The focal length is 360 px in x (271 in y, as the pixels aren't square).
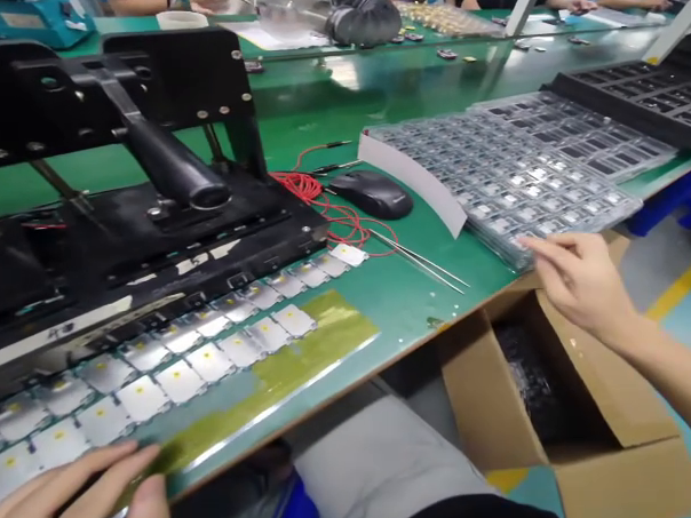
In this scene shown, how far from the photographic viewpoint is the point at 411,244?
1.292ft

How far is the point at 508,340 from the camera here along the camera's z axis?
0.985 meters

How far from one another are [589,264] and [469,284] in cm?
11.4

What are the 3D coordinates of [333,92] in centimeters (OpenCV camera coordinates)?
(-3.1, -48.3, 72.7)

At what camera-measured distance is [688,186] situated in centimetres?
106.4

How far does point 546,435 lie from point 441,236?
33.43 inches

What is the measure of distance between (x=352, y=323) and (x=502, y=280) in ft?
0.529

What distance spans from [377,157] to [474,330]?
19.97 inches

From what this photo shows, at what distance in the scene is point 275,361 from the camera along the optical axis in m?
0.315

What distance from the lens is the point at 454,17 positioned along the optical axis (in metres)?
0.864

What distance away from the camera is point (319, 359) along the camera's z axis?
31.5 cm

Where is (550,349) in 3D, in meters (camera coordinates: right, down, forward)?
(0.553, 0.322, 0.969)

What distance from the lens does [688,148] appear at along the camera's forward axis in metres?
0.479

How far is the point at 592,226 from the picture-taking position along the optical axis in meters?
0.374

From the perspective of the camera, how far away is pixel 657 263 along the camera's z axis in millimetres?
1309

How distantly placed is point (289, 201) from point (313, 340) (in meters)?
0.161

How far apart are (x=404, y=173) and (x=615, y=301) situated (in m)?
0.279

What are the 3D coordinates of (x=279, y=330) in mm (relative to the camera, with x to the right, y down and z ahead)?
(-51, 75, 326)
